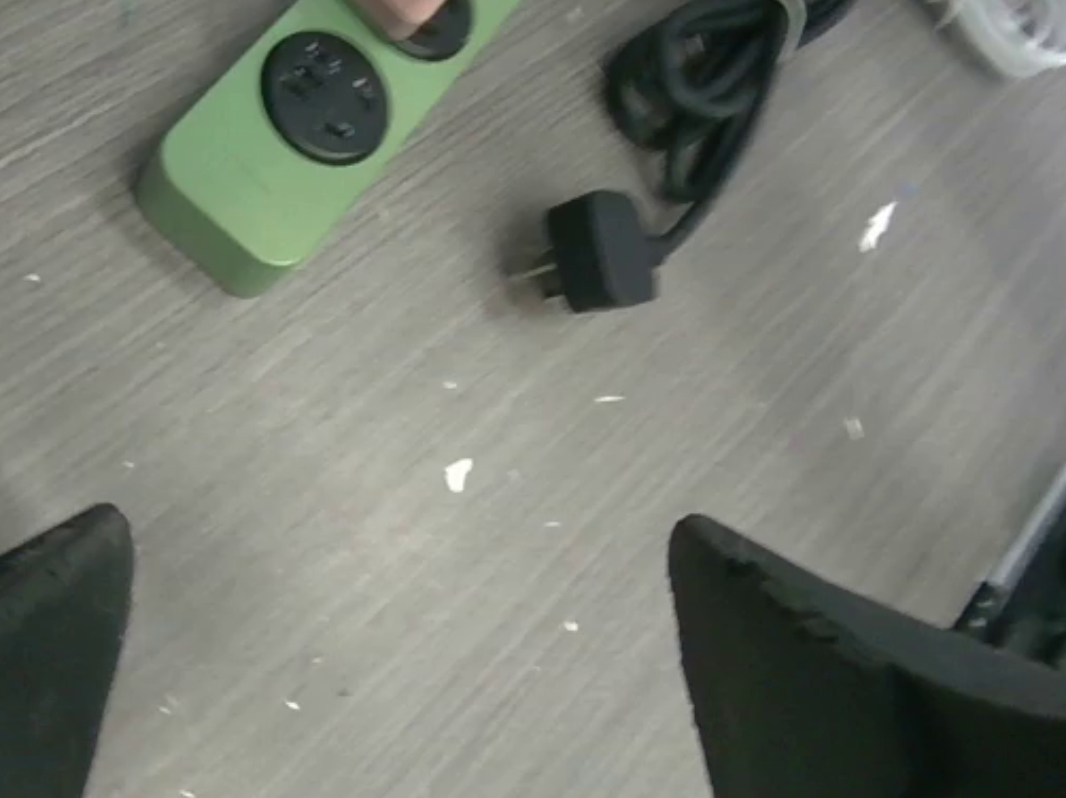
1. From this photo, how wide is the round socket at (x=323, y=85)?
My estimate is 3.3 cm.
2. Estimate the distance between the camera and the green power strip at (x=243, y=198).
About 22.7 cm from the camera.
3. From the camera, how far is the black plug at (x=597, y=268)?
Somewhere near 26.3 cm.
